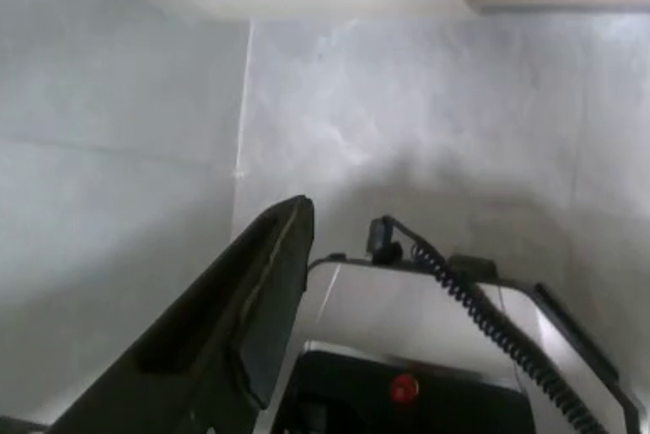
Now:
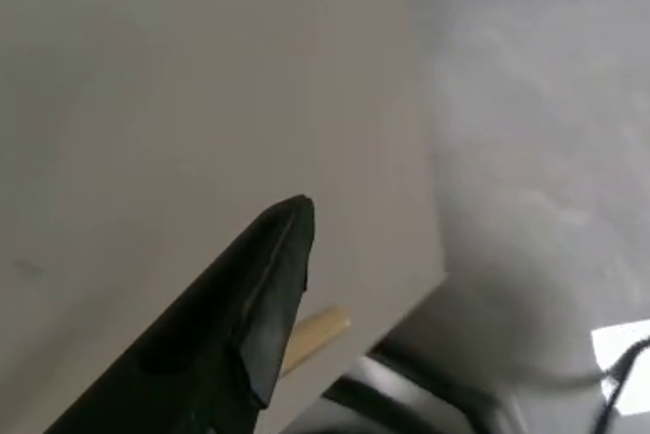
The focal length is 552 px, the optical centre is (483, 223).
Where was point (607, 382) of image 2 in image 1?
out of view
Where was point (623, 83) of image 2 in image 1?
out of view
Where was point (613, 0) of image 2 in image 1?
out of view
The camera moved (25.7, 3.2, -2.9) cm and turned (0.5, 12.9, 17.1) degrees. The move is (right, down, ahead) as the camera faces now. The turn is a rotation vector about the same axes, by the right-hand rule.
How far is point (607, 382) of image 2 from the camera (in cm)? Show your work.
Match in image 1: out of view, so can't triangulate
Depth: about 77.4 cm
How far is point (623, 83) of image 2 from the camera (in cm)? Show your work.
Match in image 1: out of view, so can't triangulate
Depth: about 72.3 cm
